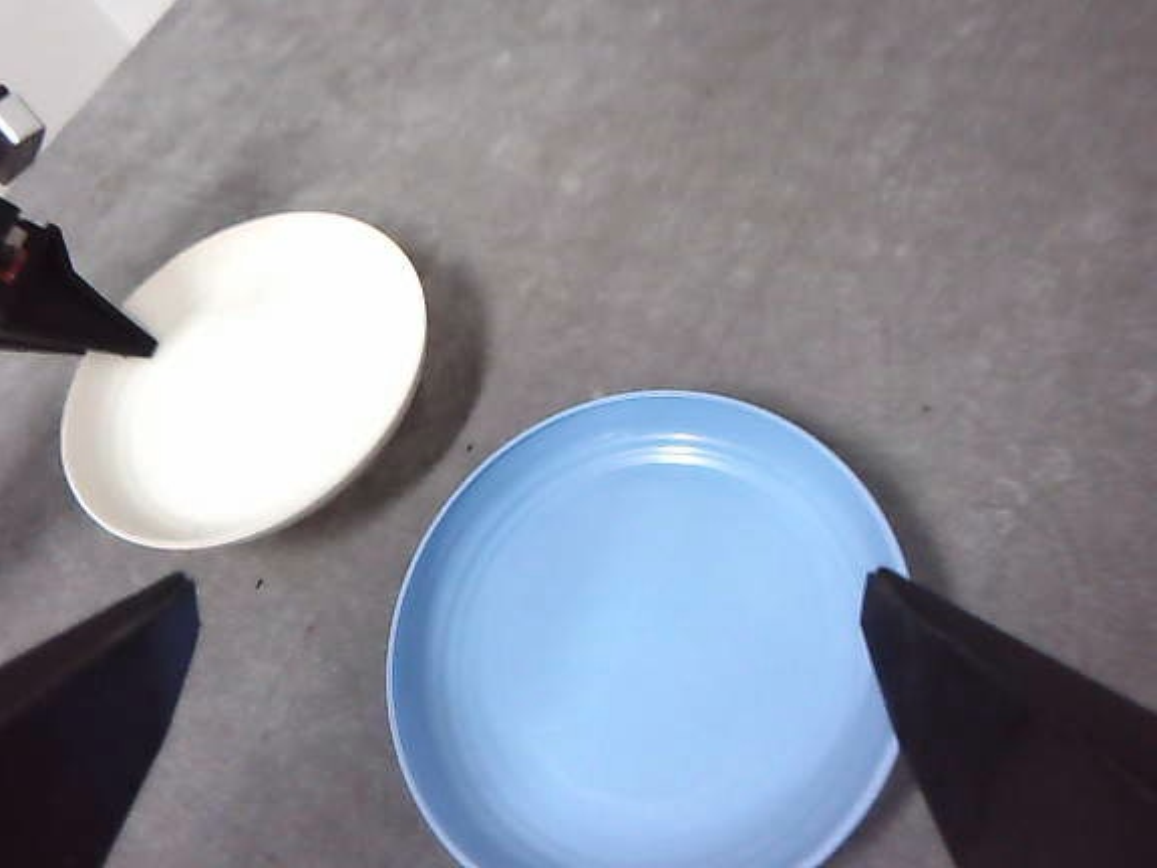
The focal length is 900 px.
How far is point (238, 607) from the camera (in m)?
0.434
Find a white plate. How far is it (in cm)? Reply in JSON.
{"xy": [286, 323], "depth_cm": 50.7}
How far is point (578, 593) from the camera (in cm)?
36.8
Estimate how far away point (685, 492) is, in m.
0.372
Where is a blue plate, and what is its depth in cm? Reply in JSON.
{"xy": [630, 681], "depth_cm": 34.3}
